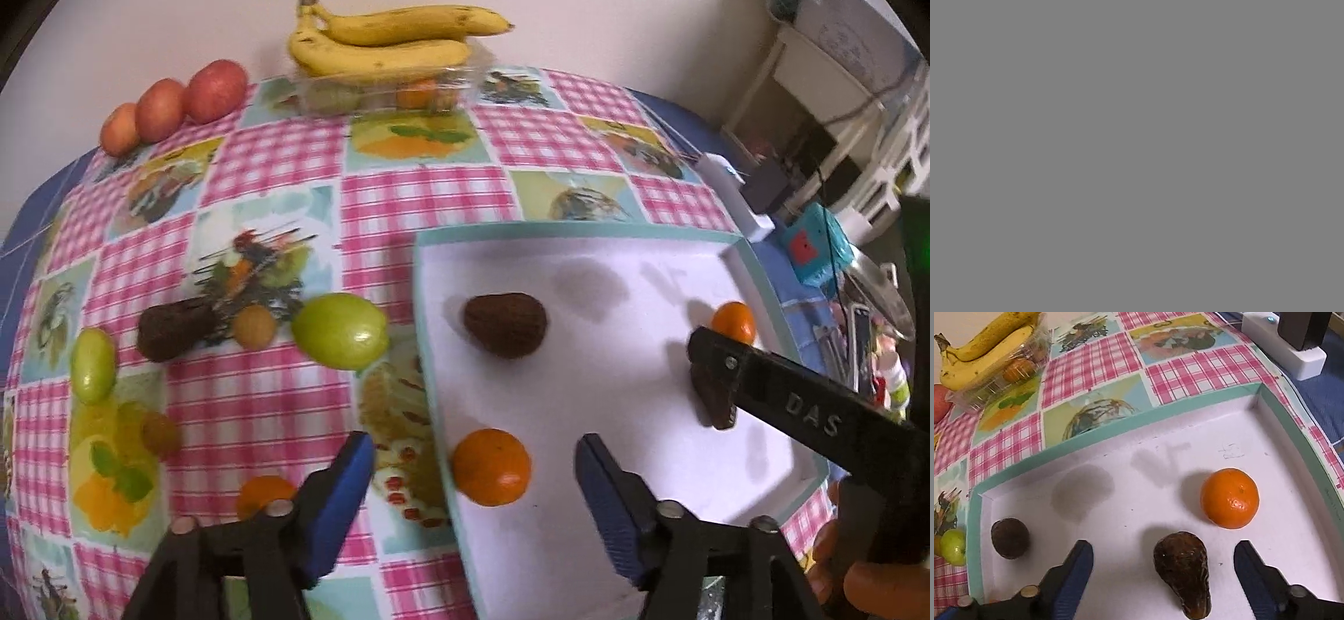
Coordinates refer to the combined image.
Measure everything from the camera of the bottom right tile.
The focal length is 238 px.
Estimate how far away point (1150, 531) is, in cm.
17.0
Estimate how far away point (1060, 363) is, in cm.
28.4
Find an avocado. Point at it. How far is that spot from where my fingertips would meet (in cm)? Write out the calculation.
Where the fingertips would meet: at (1163, 547), depth ~ 12.9 cm
Avocado: at (1185, 573), depth ~ 12.7 cm
Forward = object depth - fingertip depth = 12.7 - 12.9 = -0.2 cm
Right of the fingertips ~ 1.2 cm
Down from the fingertips ~ 1.6 cm
Total distance = sqrt(forward**2 + right**2 + down**2) = sqrt((-0.2)**2 + 1.2**2 + 1.6**2) = 2.0 cm
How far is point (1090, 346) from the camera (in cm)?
29.5
